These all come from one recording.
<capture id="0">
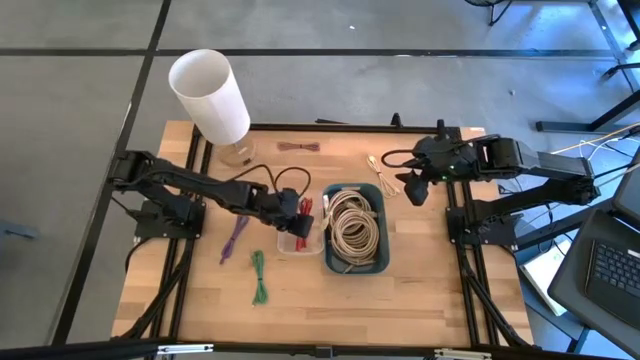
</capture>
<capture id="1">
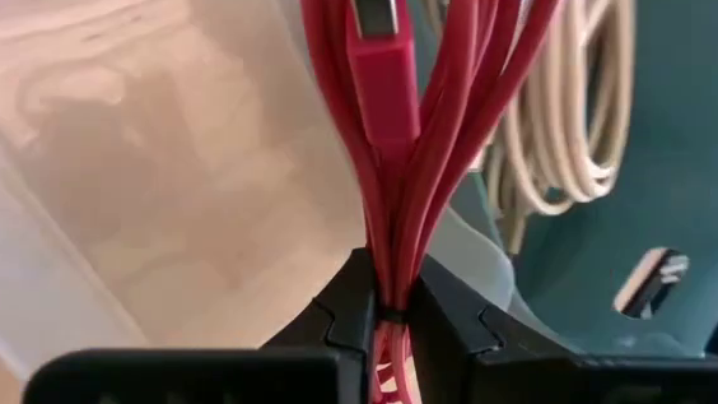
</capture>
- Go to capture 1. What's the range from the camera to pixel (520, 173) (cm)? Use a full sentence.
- Relative to the camera, pixel (520, 173) sits at a depth of 18.5 cm.
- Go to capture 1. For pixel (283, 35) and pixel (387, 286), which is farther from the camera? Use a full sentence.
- Between pixel (283, 35) and pixel (387, 286), the more distant from the lens is pixel (283, 35).
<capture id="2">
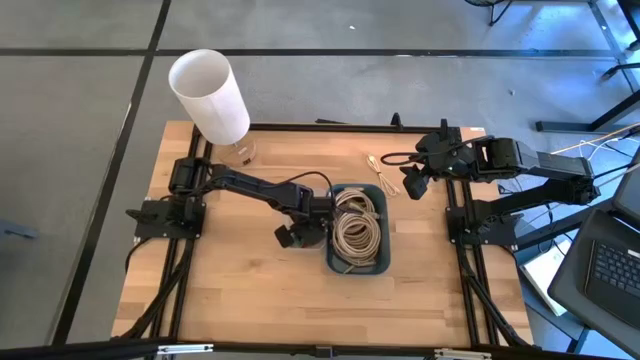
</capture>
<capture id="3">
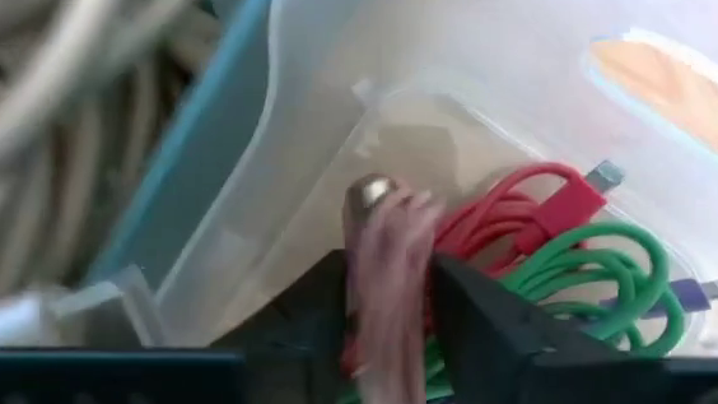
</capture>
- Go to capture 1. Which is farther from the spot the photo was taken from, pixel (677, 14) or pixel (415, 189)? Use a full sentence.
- Seen from the camera, of pixel (677, 14) and pixel (415, 189) the further one is pixel (677, 14).
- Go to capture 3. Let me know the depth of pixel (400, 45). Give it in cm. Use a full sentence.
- Measured from the camera, pixel (400, 45) is 12.3 cm away.
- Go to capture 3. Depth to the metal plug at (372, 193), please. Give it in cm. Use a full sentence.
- From the lens, the metal plug at (372, 193) is about 11.0 cm away.
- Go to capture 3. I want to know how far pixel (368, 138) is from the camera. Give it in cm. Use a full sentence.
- The distance from the camera to pixel (368, 138) comes out to 12.7 cm.
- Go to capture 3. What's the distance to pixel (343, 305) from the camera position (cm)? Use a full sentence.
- The depth of pixel (343, 305) is 9.2 cm.
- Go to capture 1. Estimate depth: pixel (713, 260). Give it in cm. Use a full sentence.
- The distance from the camera to pixel (713, 260) is 23.4 cm.
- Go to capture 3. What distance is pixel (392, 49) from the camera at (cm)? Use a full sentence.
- The range from the camera to pixel (392, 49) is 12.3 cm.
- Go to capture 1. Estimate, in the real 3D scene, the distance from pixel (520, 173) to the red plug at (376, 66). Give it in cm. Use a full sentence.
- Pixel (520, 173) and the red plug at (376, 66) sit about 14.3 cm from each other.
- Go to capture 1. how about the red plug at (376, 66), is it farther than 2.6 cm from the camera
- Yes
